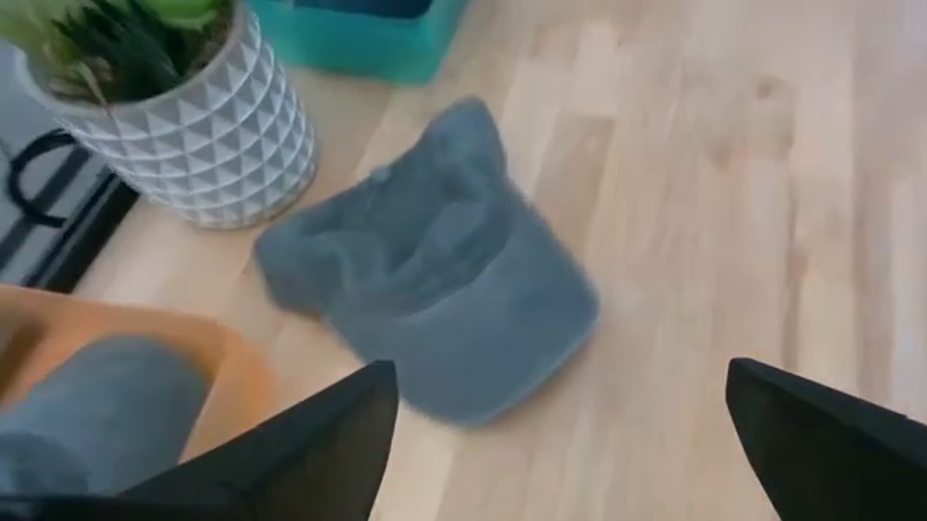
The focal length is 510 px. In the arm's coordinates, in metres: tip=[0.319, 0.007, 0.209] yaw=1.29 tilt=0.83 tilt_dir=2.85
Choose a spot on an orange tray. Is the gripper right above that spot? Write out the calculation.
Orange tray: pixel (60, 321)
Spot straight below the gripper: (524, 487)
Error right in the picture ≈ -0.301 m
Error up in the picture ≈ 0.098 m
Picture right, in the arm's axes = (cos(yaw), sin(yaw)) = (cos(1.29), sin(1.29)) = (0.277, 0.961)
Picture up, in the arm's axes = (-sin(yaw), cos(yaw)) = (-0.961, 0.277)
Move = error right × picture right + error up × picture up = -0.301 × (0.277, 0.961) + 0.098 × (-0.961, 0.277) = (-0.178, -0.262) m
New position = tip + move = (0.319, 0.007) + (-0.178, -0.262) = (0.141, -0.255) m
Distance to move = √((-0.178)² + (-0.262)²) = 0.317 m
Lined up (within 0.02 m)? 0.317 ≥ 0.02, so no
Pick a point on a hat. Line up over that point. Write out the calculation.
Hat: pixel (422, 259)
Spot straight below the gripper: (524, 487)
Error right in the picture ≈ -0.061 m
Error up in the picture ≈ 0.121 m
Picture right, in the arm's axes = (cos(yaw), sin(yaw)) = (cos(1.29), sin(1.29)) = (0.277, 0.961)
Picture up, in the arm's axes = (-sin(yaw), cos(yaw)) = (-0.961, 0.277)
Move = error right × picture right + error up × picture up = -0.061 × (0.277, 0.961) + 0.121 × (-0.961, 0.277) = (-0.133, -0.025) m
New position = tip + move = (0.319, 0.007) + (-0.133, -0.025) = (0.186, -0.018) m
Distance to move = √((-0.133)² + (-0.025)²) = 0.135 m
Already lined up (within 0.02 m)? 0.135 ≥ 0.02, so no
